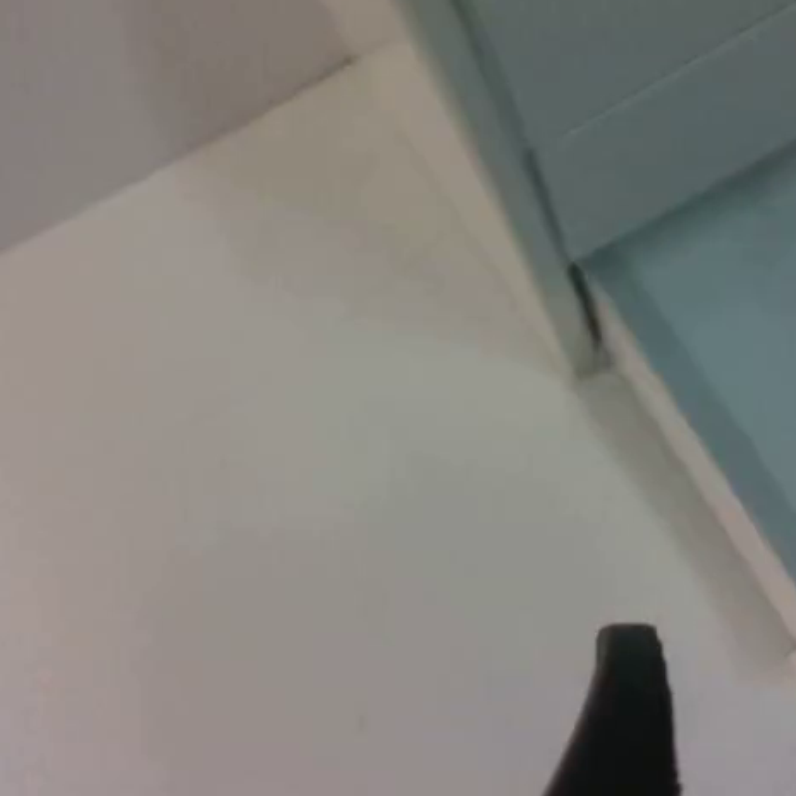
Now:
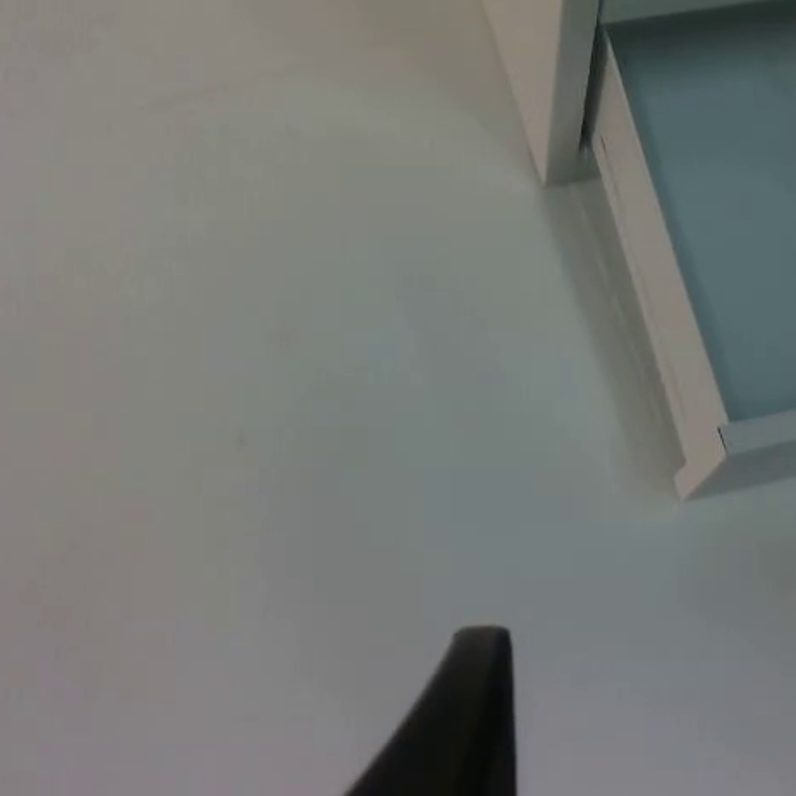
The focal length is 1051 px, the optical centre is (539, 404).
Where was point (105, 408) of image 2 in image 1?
[242, 685]
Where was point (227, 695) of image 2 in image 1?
out of view
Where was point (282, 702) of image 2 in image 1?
out of view
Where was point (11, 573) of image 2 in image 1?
out of view
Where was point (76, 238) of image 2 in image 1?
[185, 518]
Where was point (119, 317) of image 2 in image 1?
[237, 589]
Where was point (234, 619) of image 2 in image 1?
out of view
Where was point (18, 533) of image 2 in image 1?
out of view
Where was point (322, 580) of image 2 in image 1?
out of view
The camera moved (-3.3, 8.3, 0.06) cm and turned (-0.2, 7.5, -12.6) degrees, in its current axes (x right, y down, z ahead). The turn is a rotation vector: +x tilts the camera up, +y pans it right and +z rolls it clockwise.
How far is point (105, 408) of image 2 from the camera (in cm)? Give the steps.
Same point in image 1: (242, 685)
Lens distortion: small
With the camera's turn undone = (242, 685) rotated by (0.2, -7.5, 12.6) degrees = (30, 605)
Shift in y = 605 - 408 = 197 px
Pixels from centre = 605 - 404 = 201 px
Depth = (focal length * move down - pixels from centre * move ahead) / shift = (1051 * 8.3 - 201 * 0.06) / 197 = (8723.3 - 12.06) / 197 = 8711.24 / 197 = 44.2 cm
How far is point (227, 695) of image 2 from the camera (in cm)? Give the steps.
Same point in image 1: out of view, so can't triangulate
Estimated depth ~ 40.2 cm
